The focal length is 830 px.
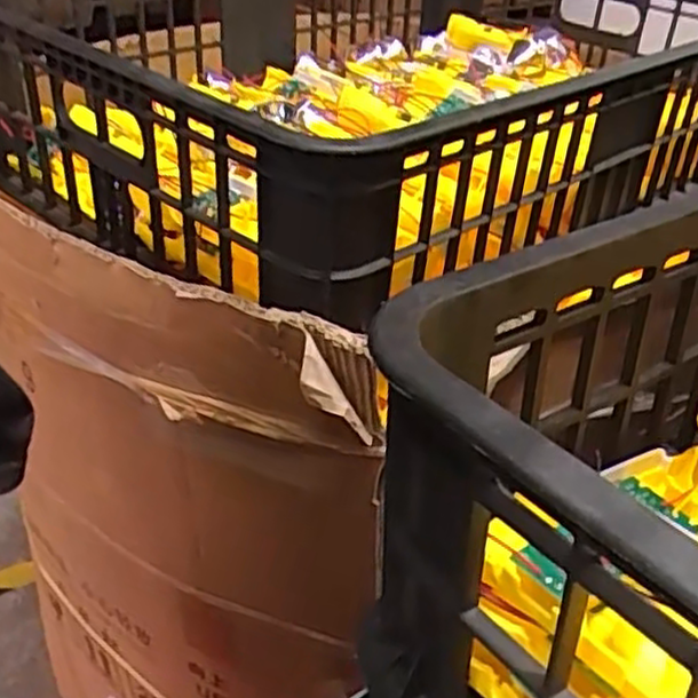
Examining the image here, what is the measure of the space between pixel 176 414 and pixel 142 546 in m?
0.169

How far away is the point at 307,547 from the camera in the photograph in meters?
0.514

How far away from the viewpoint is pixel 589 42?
0.804 meters

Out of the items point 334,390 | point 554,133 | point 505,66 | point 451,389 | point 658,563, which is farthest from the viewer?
point 505,66

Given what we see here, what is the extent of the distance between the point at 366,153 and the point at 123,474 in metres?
0.297

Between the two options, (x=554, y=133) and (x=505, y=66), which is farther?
(x=505, y=66)

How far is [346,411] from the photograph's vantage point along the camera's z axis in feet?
1.328

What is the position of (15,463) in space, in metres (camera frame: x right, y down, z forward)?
(-0.147, 0.051, 0.370)

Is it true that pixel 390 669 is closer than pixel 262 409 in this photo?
Yes

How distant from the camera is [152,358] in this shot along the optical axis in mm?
463

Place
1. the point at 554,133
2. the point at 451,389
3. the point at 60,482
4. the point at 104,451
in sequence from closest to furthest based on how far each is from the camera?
the point at 451,389
the point at 554,133
the point at 104,451
the point at 60,482

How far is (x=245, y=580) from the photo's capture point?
55.3cm

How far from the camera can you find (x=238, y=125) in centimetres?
39.0

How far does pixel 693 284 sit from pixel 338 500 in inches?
9.30

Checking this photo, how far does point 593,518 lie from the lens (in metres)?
0.161

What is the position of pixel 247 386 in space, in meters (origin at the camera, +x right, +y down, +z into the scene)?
(-0.054, 0.020, 0.445)

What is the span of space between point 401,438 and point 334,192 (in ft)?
0.614

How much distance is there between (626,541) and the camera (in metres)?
0.156

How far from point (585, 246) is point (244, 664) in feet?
1.460

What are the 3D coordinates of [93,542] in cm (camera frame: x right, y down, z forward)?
(-19.5, 14.8, 63.7)

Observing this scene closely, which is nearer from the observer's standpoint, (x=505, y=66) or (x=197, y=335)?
(x=197, y=335)

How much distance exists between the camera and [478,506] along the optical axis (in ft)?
0.669

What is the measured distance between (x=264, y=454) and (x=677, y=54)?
1.234ft
